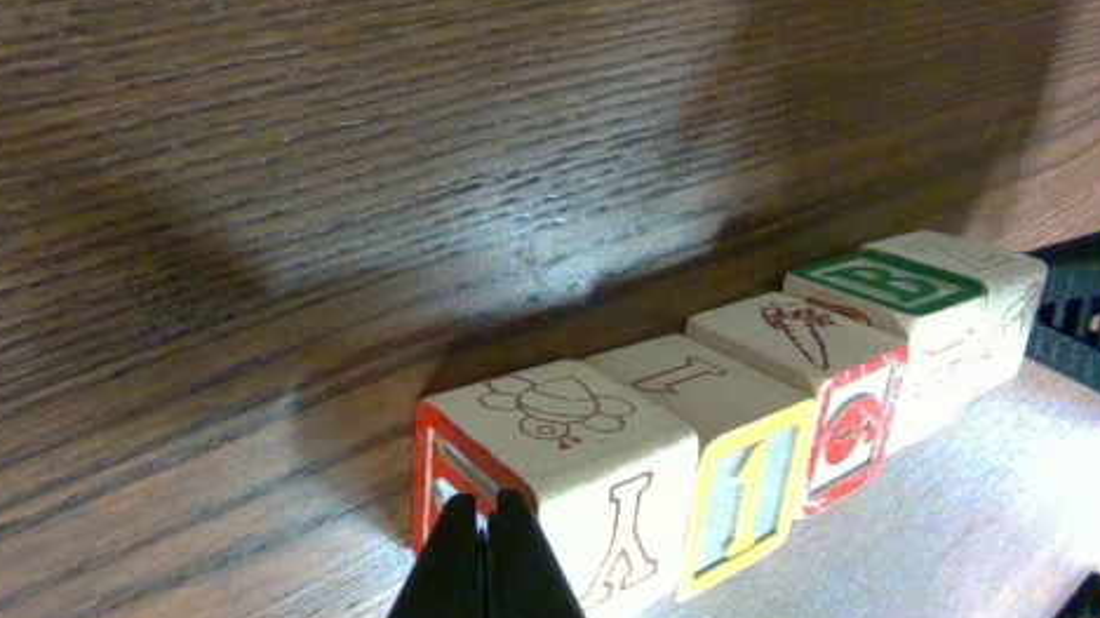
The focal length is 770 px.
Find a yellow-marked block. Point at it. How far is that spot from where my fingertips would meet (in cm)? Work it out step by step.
Where the fingertips would meet: pixel (485, 532), depth ≈ 9.5 cm
Yellow-marked block: pixel (750, 414), depth ≈ 12.1 cm
Ahead = object depth - fingertip depth = 12.1 - 9.5 = 2.6 cm
Right of the fingertips ≈ 4.2 cm
Down from the fingertips ≈ -1.0 cm
Straight-line distance = sqrt(ahead^2 + right^2 + down^2) = sqrt(2.6^2 + 4.2^2 + (-1.0)^2) = 5.0 cm
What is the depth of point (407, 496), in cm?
12.2
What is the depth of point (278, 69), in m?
0.091
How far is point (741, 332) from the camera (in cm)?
14.3
